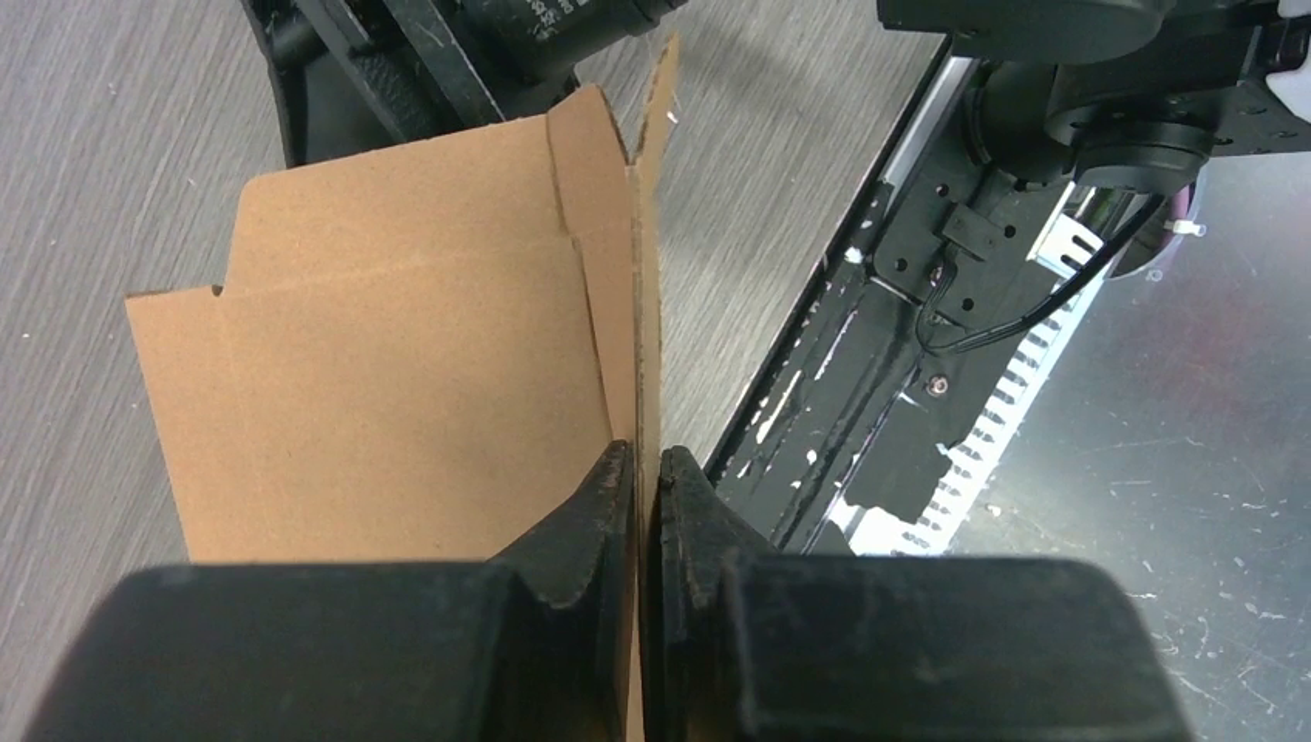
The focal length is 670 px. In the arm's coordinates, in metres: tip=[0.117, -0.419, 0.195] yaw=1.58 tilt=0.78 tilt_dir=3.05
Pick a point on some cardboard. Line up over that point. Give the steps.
Cardboard: at (407, 374)
Spot straight below the gripper: (610, 376)
Offset right in the picture: about -0.055 m
Offset up in the picture: about 0.017 m
Picture right, in the arm's axes = (cos(yaw), sin(yaw)) = (cos(1.58), sin(1.58)) = (-0.009, 1.000)
Picture up, in the arm's axes = (-sin(yaw), cos(yaw)) = (-1.000, -0.009)
Move = offset right * picture right + offset up * picture up = -0.055 * (-0.009, 1.000) + 0.017 * (-1.000, -0.009) = (-0.017, -0.055) m
Goal = tip + move = (0.117, -0.419) + (-0.017, -0.055) = (0.100, -0.474) m
Length of the move = sqrt((-0.017)^2 + (-0.055)^2) = 0.058 m
Lined up already (within 0.02 m)? 0.058 >= 0.02, so no
